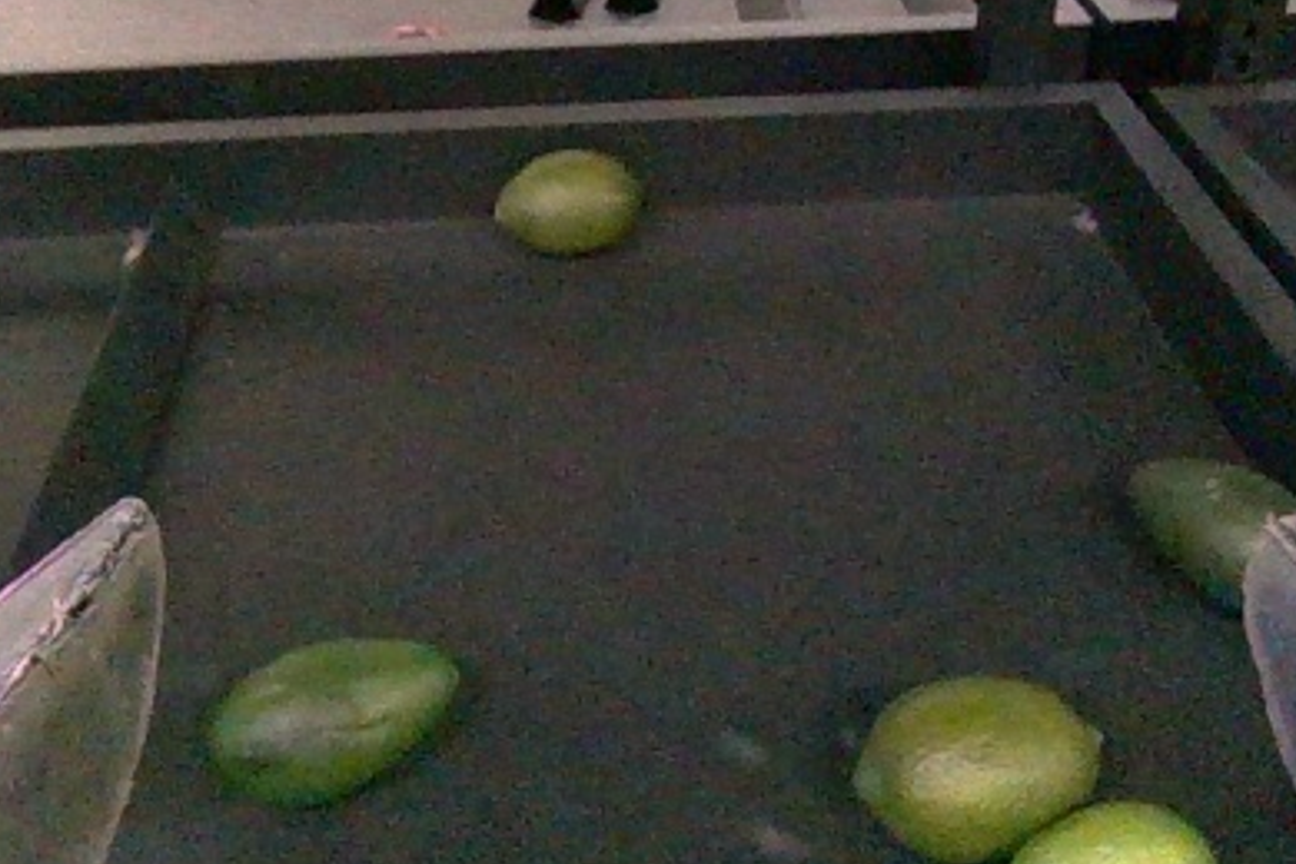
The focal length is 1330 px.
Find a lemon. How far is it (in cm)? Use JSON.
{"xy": [968, 762], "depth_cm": 47.5}
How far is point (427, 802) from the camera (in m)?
0.524
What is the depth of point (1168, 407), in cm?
71.8
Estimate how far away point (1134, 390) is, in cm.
73.3
